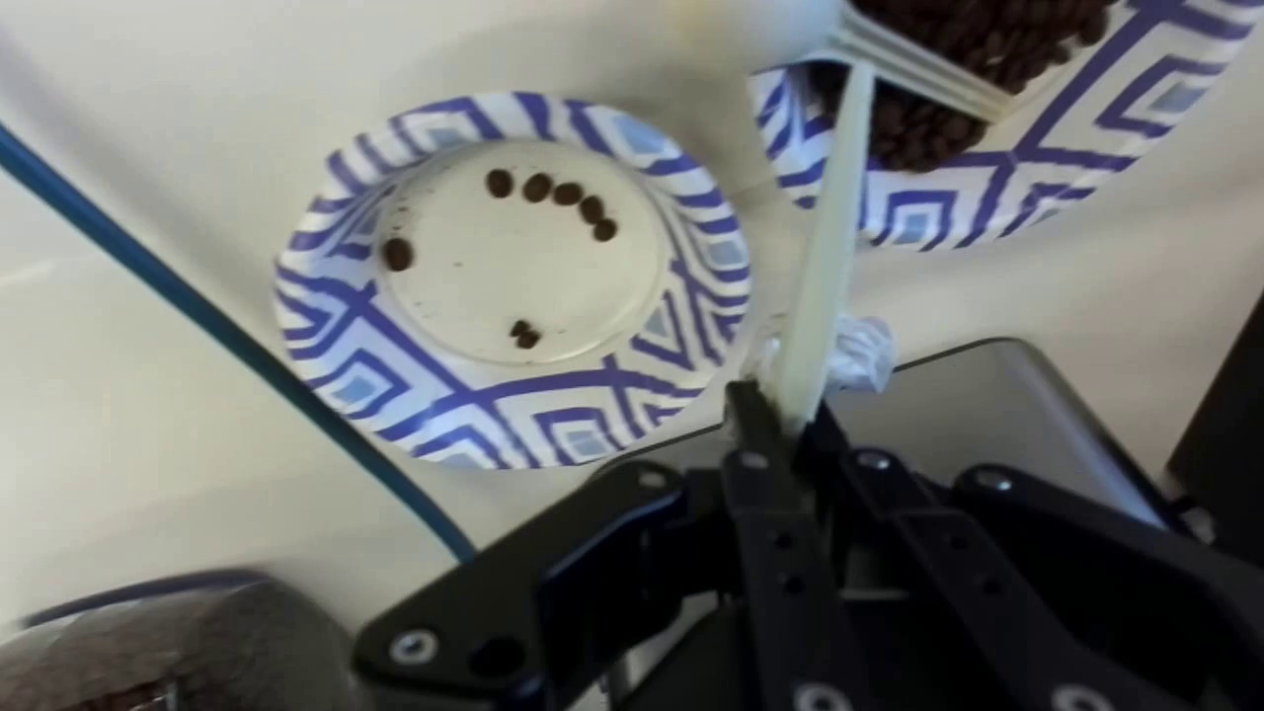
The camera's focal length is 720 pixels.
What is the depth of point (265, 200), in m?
0.227
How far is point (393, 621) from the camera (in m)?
0.088
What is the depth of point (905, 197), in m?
0.235
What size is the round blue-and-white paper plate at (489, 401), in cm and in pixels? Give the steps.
True size ~ 14.4 cm
Opposite edges: (276, 280), (750, 280)
Size in the image = 750 - 276 = 474 px
